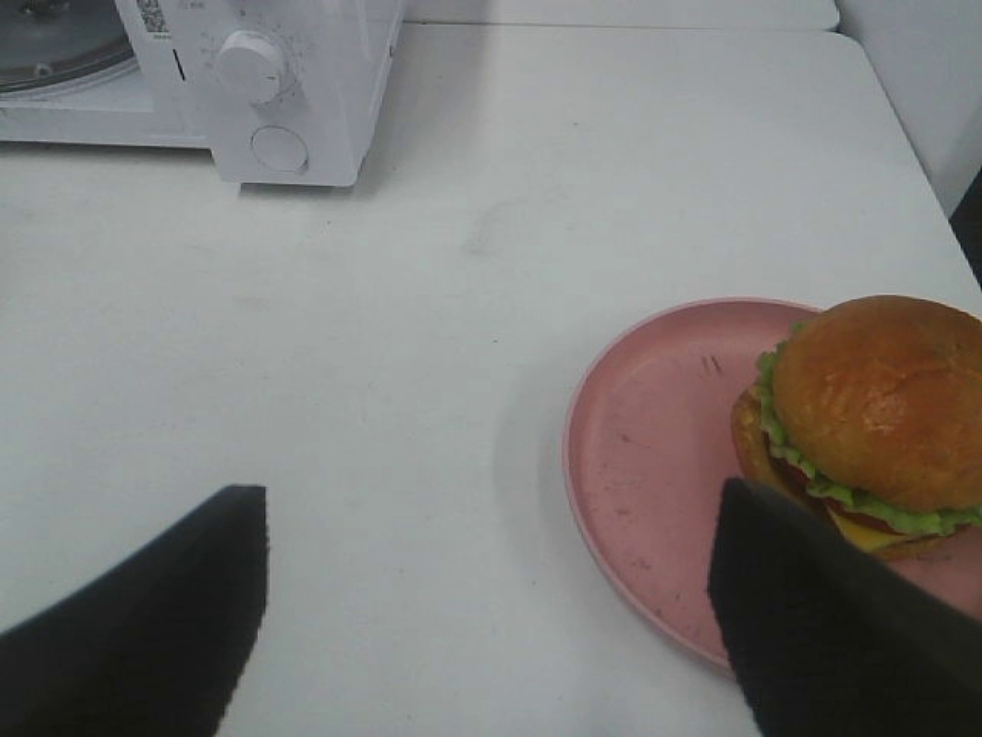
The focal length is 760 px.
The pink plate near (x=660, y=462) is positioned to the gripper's right.
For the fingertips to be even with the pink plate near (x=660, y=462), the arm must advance 0.25 meters.
